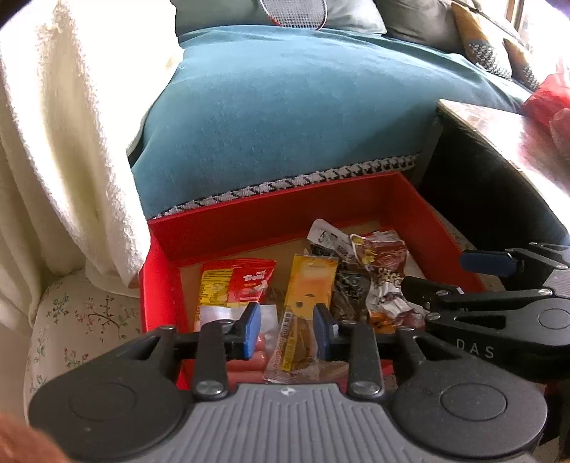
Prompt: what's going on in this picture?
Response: a black robot gripper is in front of an open box with several snack-like packets in it, with a couch or bed and a cream curtain around it.

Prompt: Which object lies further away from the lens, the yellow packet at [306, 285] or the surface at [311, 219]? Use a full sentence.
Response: Of the pair the yellow packet at [306, 285] and the surface at [311, 219], the one farther out is the surface at [311, 219].

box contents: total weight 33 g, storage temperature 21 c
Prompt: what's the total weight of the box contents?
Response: the total weight is 33 g.

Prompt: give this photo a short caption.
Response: a gripper reaching toward a box of colorful packets.

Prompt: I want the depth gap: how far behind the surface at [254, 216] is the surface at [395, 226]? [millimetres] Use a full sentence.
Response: Compared with the surface at [254, 216], the surface at [395, 226] is farther from the lens by 41 millimetres.

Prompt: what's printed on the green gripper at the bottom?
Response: the gripper is black, not green

